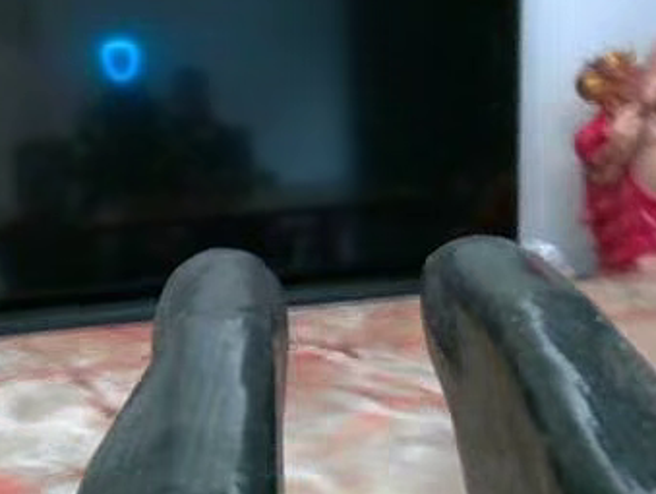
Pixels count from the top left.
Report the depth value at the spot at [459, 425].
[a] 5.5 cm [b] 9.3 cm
b
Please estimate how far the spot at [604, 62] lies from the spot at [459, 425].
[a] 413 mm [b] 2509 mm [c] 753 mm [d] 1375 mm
d
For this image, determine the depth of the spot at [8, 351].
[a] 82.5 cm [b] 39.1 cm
a
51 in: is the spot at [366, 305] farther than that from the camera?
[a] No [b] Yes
a
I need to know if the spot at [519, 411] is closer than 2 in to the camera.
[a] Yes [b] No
b
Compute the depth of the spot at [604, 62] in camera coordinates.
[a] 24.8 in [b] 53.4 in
b
